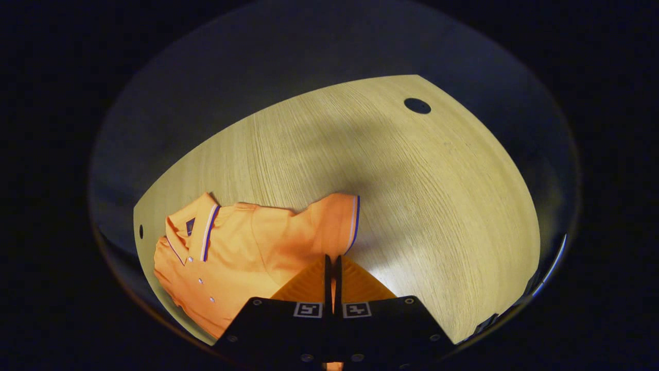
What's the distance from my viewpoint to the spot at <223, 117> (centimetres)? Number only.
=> 25
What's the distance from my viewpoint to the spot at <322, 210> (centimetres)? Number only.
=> 18
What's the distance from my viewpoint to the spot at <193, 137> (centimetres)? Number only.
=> 25
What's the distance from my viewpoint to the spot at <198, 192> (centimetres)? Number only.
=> 23
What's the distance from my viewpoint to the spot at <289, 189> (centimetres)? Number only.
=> 21
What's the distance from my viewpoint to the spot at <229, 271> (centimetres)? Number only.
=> 17
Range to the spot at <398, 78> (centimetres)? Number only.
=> 27
